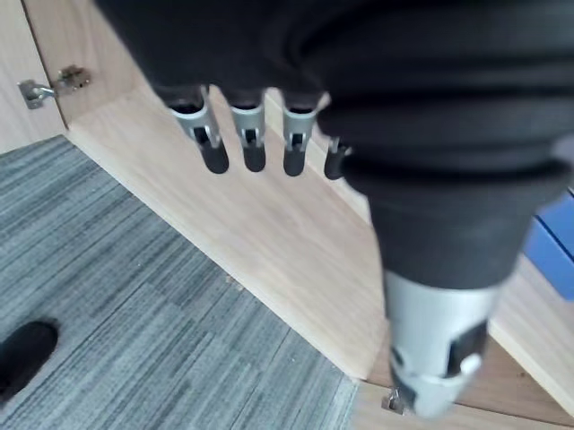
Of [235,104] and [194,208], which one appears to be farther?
[194,208]

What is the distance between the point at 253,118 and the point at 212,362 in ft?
1.827

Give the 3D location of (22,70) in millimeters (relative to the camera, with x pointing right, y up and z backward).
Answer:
(-356, 199, -350)

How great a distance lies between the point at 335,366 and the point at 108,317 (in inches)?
19.88

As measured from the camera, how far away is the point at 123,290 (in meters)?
0.513

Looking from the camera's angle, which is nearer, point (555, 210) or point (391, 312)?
point (391, 312)

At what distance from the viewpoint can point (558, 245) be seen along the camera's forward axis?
29.3 cm

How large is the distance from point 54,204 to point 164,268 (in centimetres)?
22.5

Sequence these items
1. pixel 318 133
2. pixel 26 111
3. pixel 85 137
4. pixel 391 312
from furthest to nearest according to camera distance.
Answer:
pixel 85 137 > pixel 26 111 > pixel 318 133 > pixel 391 312

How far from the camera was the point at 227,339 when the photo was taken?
1.876 ft

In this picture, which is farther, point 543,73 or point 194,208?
point 194,208

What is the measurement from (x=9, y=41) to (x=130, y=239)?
340 mm

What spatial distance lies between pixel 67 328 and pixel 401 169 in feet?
2.006

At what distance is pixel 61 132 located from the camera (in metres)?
0.492

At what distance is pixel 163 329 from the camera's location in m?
0.526

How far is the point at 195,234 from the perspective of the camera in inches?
22.38

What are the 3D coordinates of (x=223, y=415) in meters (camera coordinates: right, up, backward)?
(-0.139, -0.378, -0.532)

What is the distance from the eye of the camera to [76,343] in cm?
46.3

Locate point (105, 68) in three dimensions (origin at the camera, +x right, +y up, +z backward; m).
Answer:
(-0.313, 0.254, -0.449)

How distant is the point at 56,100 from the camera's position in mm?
429

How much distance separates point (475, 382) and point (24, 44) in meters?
0.791

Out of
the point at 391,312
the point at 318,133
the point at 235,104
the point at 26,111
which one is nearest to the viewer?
the point at 391,312

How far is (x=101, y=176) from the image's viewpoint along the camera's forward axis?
1.805 ft
